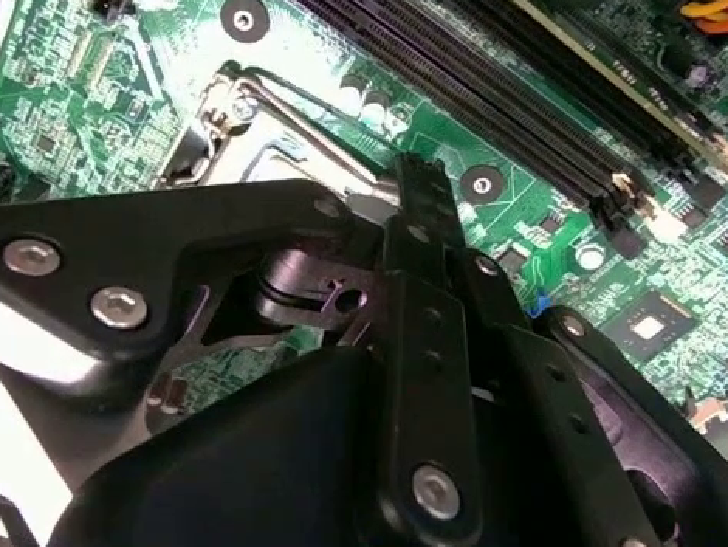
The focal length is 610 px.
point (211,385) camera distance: 22 centimetres
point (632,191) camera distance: 15 centimetres
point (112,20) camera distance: 15 centimetres
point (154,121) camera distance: 16 centimetres
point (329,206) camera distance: 12 centimetres
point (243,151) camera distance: 16 centimetres
